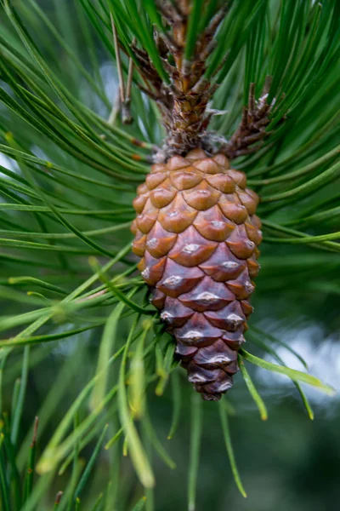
narrower than 0.024 meters, the brown pine cone at <200, 260>? Reply YES or NO.
NO.
Estimate the actual length of the brown pine cone at <200, 260>. Give it in meters. Roughly is fine. Reply in plain English.
The longest measurement of the brown pine cone at <200, 260> is around 0.09 meters.
Let me know the depth of the brown pine cone at <200, 260>. Give it in meters. Roughly is fine. Reply in plain English.
The brown pine cone at <200, 260> is at a depth of 0.26 meters.
